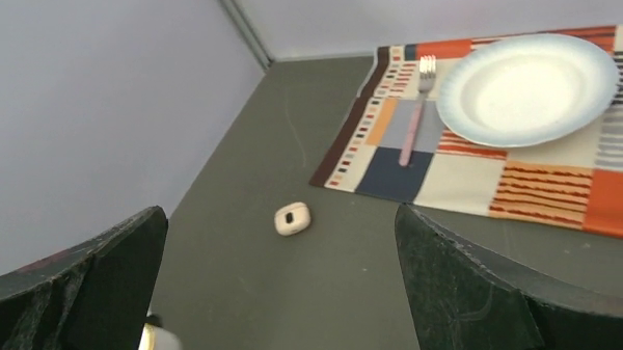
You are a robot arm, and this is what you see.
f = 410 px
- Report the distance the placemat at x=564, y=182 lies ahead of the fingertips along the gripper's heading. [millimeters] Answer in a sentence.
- The approach-axis offset between the TCP and the placemat at x=564, y=182 is 196mm.
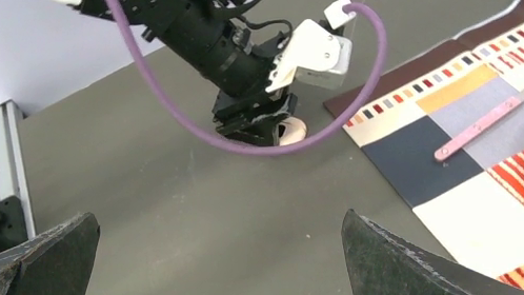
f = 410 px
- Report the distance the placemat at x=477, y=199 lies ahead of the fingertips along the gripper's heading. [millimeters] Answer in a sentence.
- The approach-axis offset between the TCP and the placemat at x=477, y=199 is 155mm.
